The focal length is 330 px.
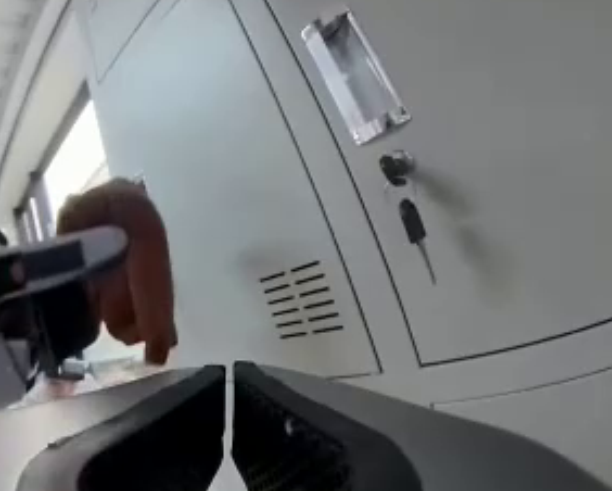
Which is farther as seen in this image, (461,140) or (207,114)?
(207,114)

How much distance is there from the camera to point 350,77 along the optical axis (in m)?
0.226

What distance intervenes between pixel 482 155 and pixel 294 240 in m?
0.152

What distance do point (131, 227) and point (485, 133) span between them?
241 millimetres

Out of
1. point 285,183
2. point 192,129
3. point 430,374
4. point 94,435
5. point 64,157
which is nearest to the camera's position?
point 94,435

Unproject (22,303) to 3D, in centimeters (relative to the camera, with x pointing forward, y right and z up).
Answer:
(17.4, -19.2, -4.7)

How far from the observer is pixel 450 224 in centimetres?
21.7

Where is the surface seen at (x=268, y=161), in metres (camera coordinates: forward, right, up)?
(0.272, -0.031, 0.071)

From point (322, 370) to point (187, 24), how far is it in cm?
36.7

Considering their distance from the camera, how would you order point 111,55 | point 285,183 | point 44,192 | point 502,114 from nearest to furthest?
point 502,114 < point 285,183 < point 111,55 < point 44,192

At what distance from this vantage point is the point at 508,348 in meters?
0.212

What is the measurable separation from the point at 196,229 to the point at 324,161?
15.7cm

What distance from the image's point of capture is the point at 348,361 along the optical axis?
0.888ft

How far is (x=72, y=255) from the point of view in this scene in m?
0.179

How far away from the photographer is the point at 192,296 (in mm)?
349

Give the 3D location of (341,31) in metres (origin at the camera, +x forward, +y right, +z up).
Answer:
(0.221, 0.034, 0.158)

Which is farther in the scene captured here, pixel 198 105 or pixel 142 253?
pixel 198 105

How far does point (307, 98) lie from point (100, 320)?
23.6 cm

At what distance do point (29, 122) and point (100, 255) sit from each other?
2520mm

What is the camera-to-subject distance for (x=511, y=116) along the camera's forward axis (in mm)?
186

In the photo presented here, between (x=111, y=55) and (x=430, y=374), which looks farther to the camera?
(x=111, y=55)

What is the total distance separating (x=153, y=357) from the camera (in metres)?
0.201

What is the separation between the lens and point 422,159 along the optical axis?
217 millimetres
